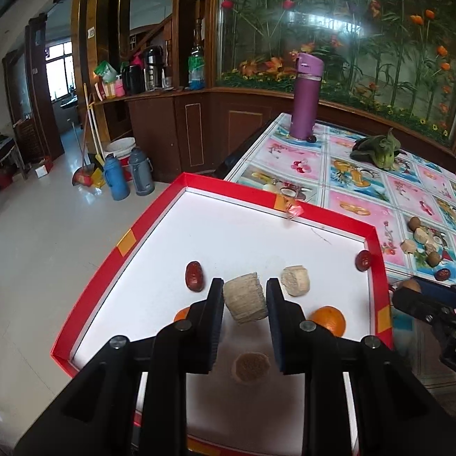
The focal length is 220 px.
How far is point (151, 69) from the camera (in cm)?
117.0
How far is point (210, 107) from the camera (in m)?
1.264
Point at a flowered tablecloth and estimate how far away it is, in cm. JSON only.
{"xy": [421, 196], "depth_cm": 35.7}
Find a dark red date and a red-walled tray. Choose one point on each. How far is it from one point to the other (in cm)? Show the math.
Dark red date: at (194, 276), depth: about 18.0 cm
Red-walled tray: at (381, 281), depth: about 18.8 cm
Gap in the image plane: about 18.6 cm
Depth gap = 18.8 - 18.0 = 0.8 cm
Straight-line distance = sqrt(gap in the image plane^2 + depth gap^2) = sqrt(18.6^2 + 0.8^2) = 18.6 cm
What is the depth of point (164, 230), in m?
0.232
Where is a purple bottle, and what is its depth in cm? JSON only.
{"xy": [306, 100], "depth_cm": 42.4}
